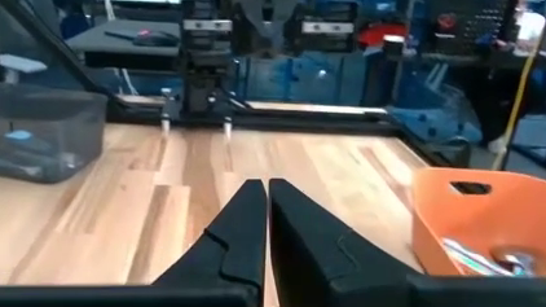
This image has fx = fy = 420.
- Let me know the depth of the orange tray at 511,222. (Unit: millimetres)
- About 467 mm.
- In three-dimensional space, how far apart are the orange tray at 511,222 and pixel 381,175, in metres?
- About 0.187 m, straight-line.
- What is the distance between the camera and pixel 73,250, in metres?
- 0.385 m or so.
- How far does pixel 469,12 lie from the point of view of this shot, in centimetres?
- 223.8 cm.
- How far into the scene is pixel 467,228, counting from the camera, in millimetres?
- Roughly 473 mm.
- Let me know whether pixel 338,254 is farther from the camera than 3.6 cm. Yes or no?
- Yes
